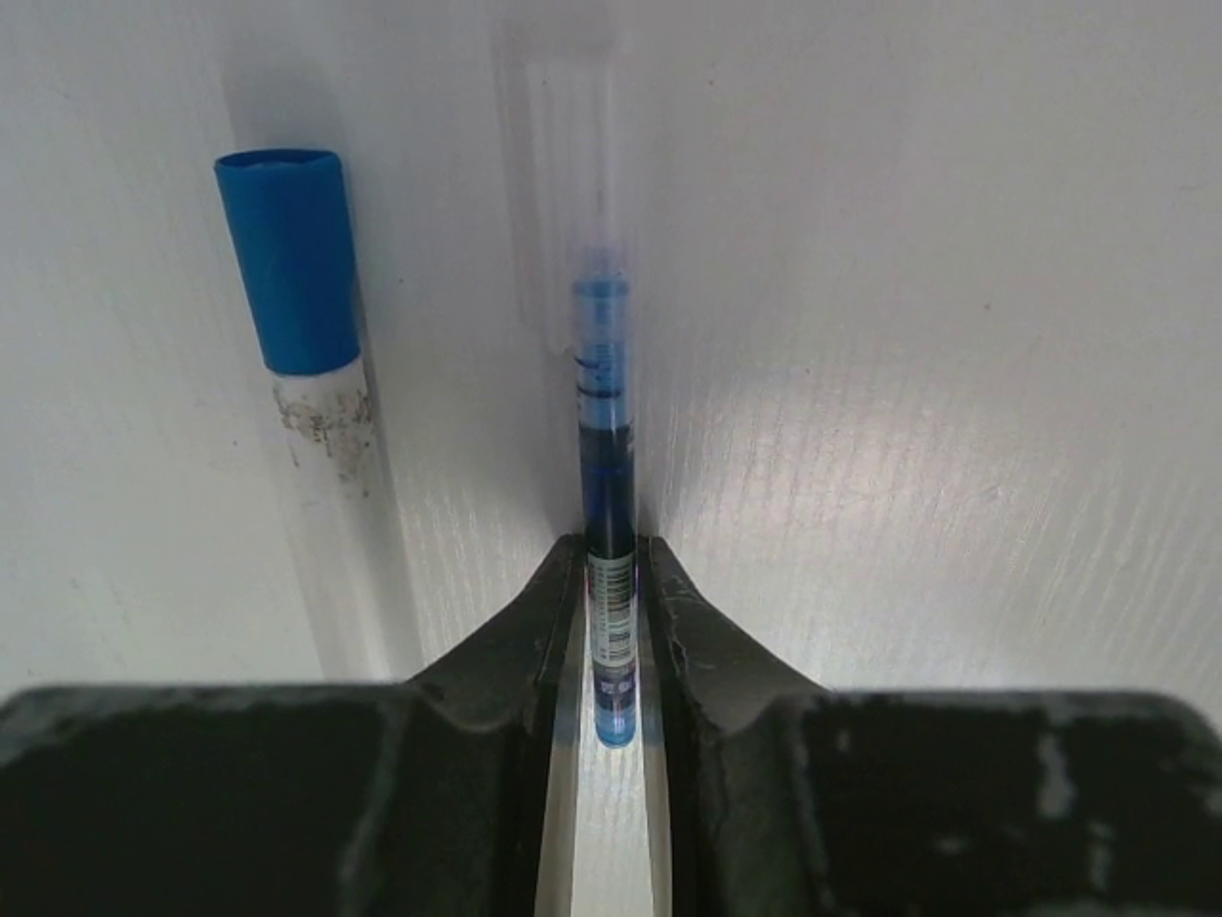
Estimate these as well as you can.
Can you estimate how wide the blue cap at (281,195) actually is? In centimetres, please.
1.6 centimetres or so.
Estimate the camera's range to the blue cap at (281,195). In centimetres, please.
I'd say 10.1 centimetres.
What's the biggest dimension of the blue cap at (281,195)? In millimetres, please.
My estimate is 32 millimetres.
